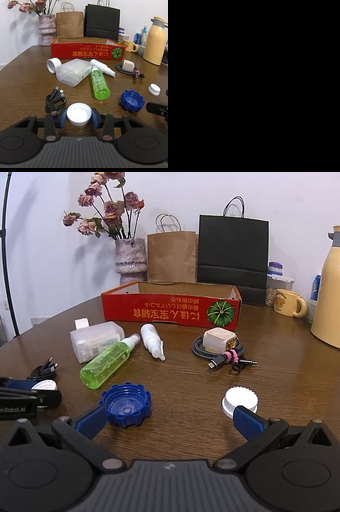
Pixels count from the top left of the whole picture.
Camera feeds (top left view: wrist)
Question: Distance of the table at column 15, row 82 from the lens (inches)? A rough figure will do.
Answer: 9 inches

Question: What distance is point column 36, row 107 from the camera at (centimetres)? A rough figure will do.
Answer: 17 centimetres

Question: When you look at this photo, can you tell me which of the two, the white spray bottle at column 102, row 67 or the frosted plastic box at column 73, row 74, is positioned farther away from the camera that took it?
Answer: the white spray bottle

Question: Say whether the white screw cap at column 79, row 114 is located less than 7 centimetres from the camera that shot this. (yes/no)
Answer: no

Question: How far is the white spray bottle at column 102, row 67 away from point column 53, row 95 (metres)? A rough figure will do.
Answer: 0.18 metres

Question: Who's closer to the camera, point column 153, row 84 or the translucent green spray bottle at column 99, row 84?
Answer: the translucent green spray bottle at column 99, row 84

